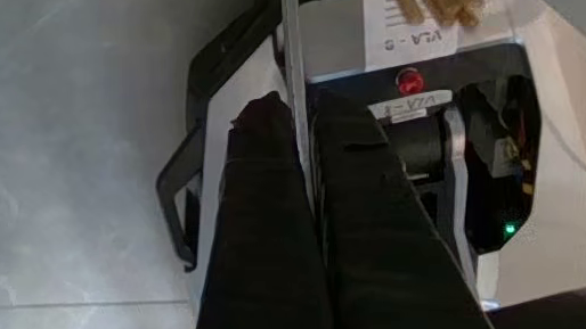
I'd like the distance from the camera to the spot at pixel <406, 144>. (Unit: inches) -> Estimated at 34.8 inches.
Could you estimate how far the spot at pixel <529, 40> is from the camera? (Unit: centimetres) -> Its depth is about 79.1 centimetres.
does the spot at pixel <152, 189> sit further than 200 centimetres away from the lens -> no
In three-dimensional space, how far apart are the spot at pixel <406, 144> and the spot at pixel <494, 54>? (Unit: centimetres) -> It's about 15.1 centimetres.
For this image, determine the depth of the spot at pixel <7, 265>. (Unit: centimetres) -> Roughly 117.0 centimetres.
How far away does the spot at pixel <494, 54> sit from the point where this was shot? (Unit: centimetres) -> About 79.5 centimetres from the camera.
